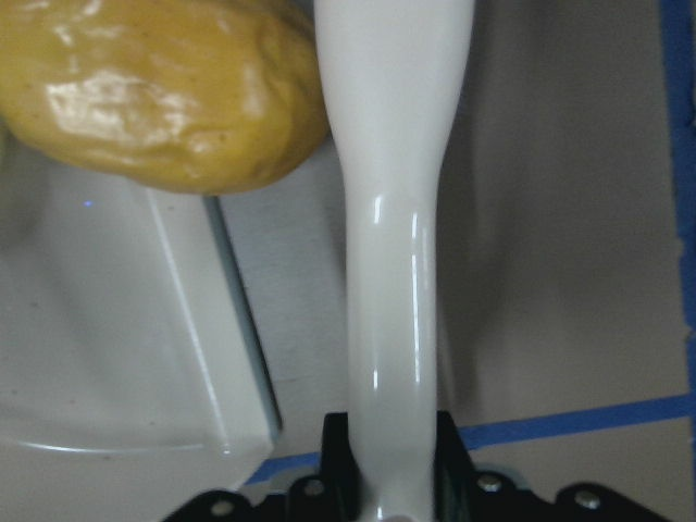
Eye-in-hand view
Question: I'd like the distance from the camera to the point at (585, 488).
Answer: ~0.11 meters

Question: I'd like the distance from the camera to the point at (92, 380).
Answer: ~0.21 meters

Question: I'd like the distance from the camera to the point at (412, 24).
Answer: ~0.12 meters

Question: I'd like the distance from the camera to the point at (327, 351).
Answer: ~0.20 meters

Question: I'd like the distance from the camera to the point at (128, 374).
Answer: ~0.20 meters

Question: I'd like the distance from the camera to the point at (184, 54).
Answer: ~0.13 meters

